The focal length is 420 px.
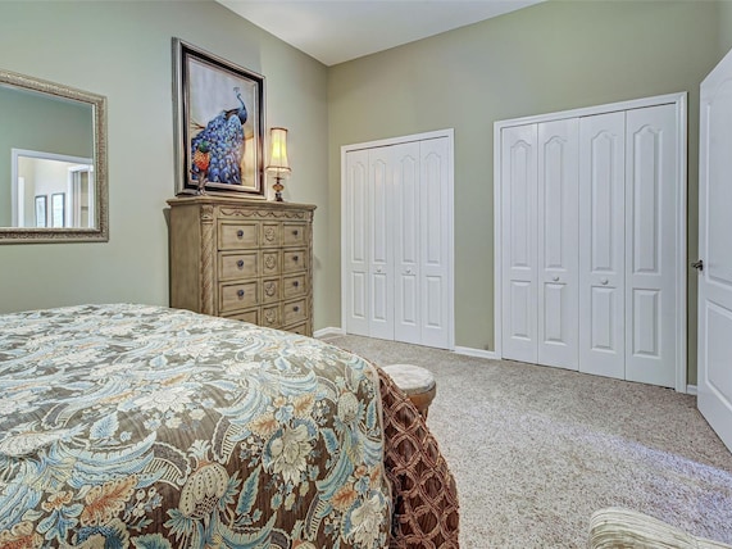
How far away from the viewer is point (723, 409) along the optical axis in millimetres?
2165

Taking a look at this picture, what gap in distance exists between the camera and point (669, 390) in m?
2.96

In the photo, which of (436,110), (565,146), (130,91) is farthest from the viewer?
(436,110)

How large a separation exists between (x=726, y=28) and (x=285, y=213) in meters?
3.22

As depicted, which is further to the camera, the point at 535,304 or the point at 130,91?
the point at 535,304

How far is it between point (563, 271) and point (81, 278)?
3503mm

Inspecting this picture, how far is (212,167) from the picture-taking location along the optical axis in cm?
335

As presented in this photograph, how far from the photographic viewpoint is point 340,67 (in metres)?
4.63

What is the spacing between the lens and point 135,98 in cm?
283

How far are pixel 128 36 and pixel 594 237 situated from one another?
3.66 meters

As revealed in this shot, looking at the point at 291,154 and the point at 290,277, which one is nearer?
the point at 290,277

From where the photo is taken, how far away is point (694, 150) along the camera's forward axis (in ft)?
9.41

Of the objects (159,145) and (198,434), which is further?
(159,145)

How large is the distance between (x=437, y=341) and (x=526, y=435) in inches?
74.3

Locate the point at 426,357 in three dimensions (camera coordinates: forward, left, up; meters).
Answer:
(3.85, -0.56, -0.76)

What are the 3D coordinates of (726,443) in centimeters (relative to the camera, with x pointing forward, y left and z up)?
(211, -183, -86)

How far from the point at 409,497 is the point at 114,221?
264 cm

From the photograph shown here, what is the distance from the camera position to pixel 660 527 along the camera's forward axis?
2.26 ft

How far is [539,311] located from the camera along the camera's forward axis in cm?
356

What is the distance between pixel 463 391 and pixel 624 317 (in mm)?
1398

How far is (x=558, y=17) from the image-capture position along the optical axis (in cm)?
338

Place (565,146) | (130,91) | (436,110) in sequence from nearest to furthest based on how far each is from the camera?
(130,91) < (565,146) < (436,110)

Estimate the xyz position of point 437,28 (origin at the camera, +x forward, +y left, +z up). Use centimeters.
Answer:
(387, -67, 228)
